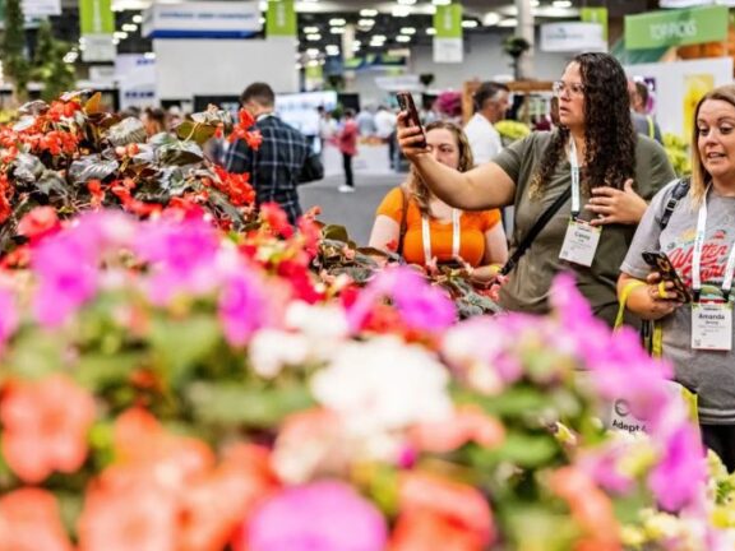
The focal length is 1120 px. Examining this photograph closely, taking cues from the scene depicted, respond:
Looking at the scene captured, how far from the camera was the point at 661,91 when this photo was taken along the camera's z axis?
1039 cm

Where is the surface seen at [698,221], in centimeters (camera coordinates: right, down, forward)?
(71, -12, 237)

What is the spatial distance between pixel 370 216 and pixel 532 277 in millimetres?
11865

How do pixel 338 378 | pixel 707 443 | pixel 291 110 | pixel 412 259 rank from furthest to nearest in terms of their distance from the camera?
pixel 291 110 > pixel 412 259 > pixel 707 443 > pixel 338 378

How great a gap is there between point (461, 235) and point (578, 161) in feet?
2.72

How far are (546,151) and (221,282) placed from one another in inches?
92.3

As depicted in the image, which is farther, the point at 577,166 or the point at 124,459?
the point at 577,166

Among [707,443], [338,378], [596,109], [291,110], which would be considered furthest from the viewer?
[291,110]

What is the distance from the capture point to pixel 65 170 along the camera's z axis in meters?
2.28

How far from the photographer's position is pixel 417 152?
2.73 meters

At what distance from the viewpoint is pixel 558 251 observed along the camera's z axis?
9.61 feet

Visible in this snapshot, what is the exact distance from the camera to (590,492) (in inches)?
25.6

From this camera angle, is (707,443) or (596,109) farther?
(596,109)

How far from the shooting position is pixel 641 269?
248 cm

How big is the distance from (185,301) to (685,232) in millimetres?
1884

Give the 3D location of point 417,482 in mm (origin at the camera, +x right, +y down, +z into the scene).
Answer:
(27, 112, 603)

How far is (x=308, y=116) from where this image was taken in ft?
71.1

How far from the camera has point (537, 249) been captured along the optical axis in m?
2.97

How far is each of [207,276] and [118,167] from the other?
159 cm

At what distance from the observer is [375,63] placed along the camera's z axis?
126 ft

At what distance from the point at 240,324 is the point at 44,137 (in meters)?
1.70

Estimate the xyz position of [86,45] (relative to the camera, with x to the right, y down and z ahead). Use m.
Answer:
(-4.79, -3.92, 19.27)
